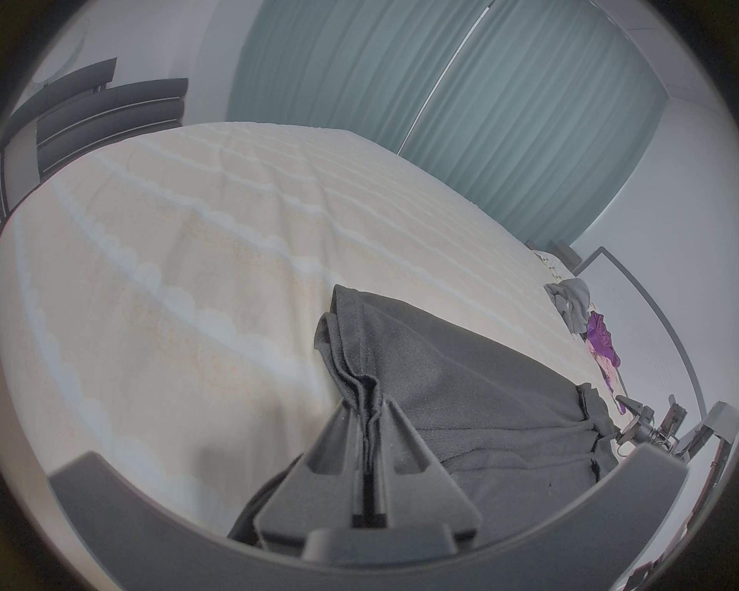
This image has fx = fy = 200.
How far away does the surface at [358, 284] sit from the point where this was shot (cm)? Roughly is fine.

Around 16 cm.

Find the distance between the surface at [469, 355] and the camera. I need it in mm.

Around 158 mm.

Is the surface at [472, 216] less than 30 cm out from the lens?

No.

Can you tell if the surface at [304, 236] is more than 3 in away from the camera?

Yes.

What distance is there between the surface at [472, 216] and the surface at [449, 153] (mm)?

Around 859 mm.

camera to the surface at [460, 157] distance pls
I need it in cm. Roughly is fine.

Around 116 cm.

